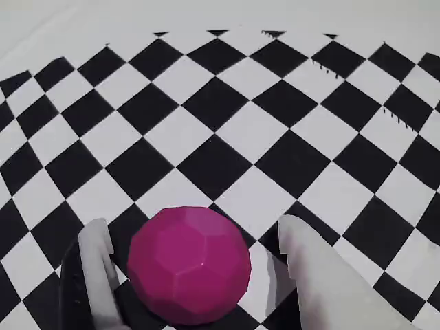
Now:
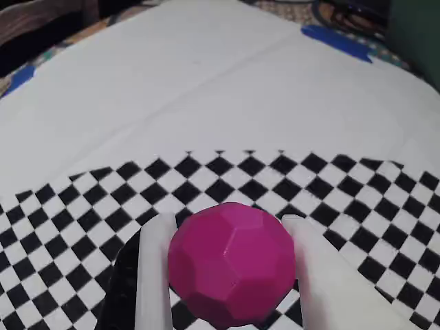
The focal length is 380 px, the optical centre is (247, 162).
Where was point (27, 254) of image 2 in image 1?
out of view
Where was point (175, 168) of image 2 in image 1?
[131, 62]
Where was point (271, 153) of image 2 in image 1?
[313, 38]
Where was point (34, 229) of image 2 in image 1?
out of view
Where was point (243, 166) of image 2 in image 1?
[259, 56]
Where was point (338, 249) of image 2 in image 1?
out of view
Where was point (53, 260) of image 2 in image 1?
out of view
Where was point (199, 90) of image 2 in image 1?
out of view
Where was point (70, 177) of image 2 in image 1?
out of view
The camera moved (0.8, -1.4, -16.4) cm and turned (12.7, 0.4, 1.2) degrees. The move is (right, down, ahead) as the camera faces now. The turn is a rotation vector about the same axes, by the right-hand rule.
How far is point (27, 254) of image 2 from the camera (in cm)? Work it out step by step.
Same point in image 1: out of view, so can't triangulate
Depth by eye ≈ 26.5 cm
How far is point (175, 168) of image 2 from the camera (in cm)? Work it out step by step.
Same point in image 1: (131, 62)
Lens distortion: too large to triangulate
Depth by eye ≈ 33.6 cm
